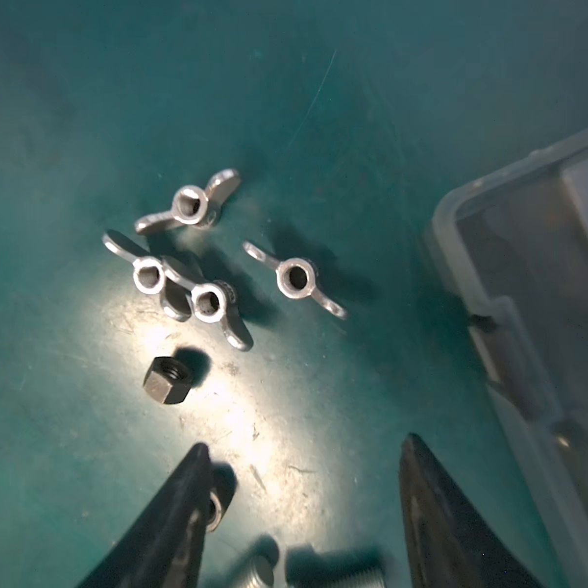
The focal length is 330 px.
Query: how far in front of the tool tip is the black nut @ (166, 384), along the approach
[meters]
Result: approx. 0.053 m
Query: What lateral offset do the fingertips have to make up to be aligned with the black nut @ (166, 384), in meters?
Result: left 0.058 m
